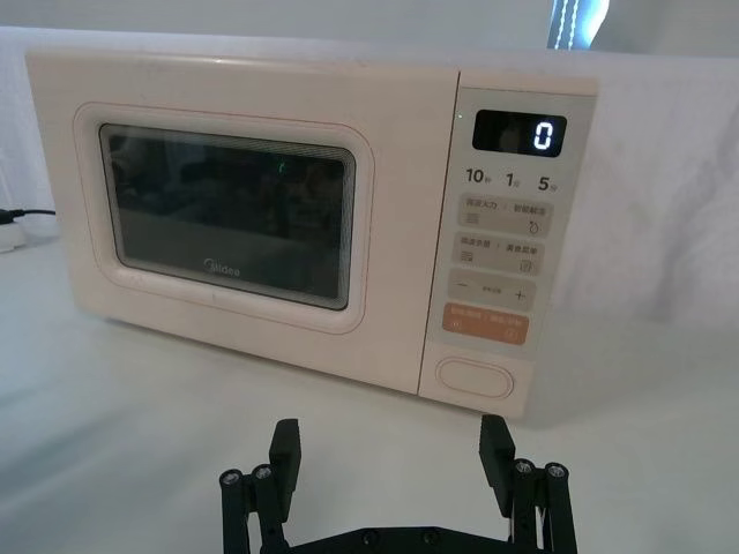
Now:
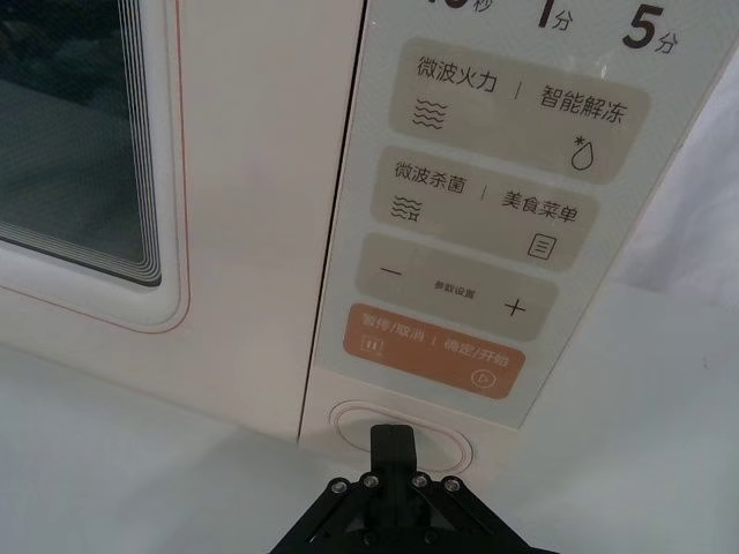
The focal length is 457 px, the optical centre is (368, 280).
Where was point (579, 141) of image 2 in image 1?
[531, 222]
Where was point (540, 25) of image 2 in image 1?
[509, 185]
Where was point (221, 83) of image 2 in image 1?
[388, 213]
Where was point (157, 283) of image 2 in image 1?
[344, 308]
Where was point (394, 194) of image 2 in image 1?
[461, 250]
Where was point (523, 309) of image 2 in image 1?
[523, 296]
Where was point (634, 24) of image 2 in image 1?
[541, 183]
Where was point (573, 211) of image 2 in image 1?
[535, 249]
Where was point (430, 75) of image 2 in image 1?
[471, 204]
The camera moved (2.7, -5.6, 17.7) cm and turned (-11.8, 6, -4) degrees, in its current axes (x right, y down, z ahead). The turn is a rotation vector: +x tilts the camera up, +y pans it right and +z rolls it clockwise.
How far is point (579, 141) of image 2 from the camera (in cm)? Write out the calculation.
In image 1: (531, 222)
Lens distortion: small
With the camera's turn undone = (531, 222) rotated by (11.8, -6, 4) degrees = (492, 136)
Shift in x = 492 - 579 = -87 px
Pixels from centre = 492 - 368 = 124 px
Depth = (focal length · move right - pixels from centre · move ahead) / shift = (457 · 2.7 - 124 · 17.7) / (-87) = (1233.9 - 2194.8) / (-87) = -960.9 / (-87) = 11.0 cm
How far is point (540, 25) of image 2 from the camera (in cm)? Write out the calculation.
In image 1: (509, 185)
Lens distortion: small
With the camera's turn undone = (509, 185) rotated by (11.8, -6, 4) degrees = (475, 94)
Shift in y = 94 - 25 = 69 px
Pixels from centre = 94 - 280 = -186 px
Depth = (focal length · move down - pixels from centre · move ahead) / shift = (457 · (-5.6) - (-186) · 17.7) / 69 = (-2559.2 - (-3292.2)) / 69 = 733 / 69 = 10.6 cm
